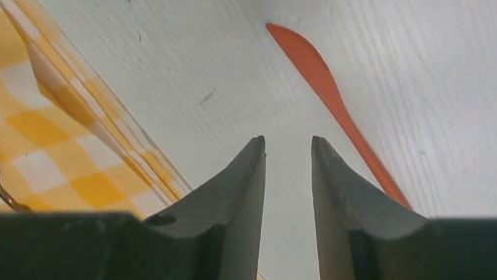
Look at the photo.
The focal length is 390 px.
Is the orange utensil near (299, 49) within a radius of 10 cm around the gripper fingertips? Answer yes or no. yes
